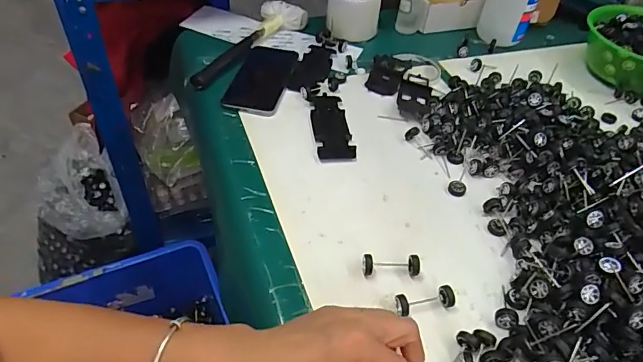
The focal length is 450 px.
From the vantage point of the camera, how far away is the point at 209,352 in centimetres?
32.5

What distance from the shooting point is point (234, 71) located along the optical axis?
668mm

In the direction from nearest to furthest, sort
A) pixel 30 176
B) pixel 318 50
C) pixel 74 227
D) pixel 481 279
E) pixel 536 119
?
pixel 481 279 → pixel 536 119 → pixel 318 50 → pixel 74 227 → pixel 30 176

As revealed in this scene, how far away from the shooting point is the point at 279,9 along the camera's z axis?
776mm

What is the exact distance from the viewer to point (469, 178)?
1.791 feet

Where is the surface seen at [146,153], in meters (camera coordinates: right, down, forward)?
(-0.345, -0.053, 0.892)

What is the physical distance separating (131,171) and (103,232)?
9.91 inches

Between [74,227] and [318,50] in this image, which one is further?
[74,227]

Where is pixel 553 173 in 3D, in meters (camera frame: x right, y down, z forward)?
(0.265, -0.008, 0.516)

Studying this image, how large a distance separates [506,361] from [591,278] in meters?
0.11

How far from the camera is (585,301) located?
0.39 m

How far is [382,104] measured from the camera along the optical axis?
2.105 feet

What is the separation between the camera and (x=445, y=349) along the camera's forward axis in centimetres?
39.7

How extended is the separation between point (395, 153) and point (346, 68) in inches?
7.92

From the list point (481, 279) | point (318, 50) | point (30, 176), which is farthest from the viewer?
point (30, 176)

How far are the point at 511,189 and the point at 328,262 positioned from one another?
235 millimetres

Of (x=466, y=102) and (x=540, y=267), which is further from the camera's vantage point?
(x=466, y=102)

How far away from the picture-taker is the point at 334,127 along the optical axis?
0.59 meters

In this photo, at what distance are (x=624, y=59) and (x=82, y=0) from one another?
81.8 cm

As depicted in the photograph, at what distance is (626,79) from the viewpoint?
0.70 meters

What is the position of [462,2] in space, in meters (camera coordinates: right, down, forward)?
(0.246, -0.313, 0.792)

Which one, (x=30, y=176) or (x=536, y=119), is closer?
(x=536, y=119)

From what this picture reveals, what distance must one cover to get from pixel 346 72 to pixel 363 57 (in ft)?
0.22
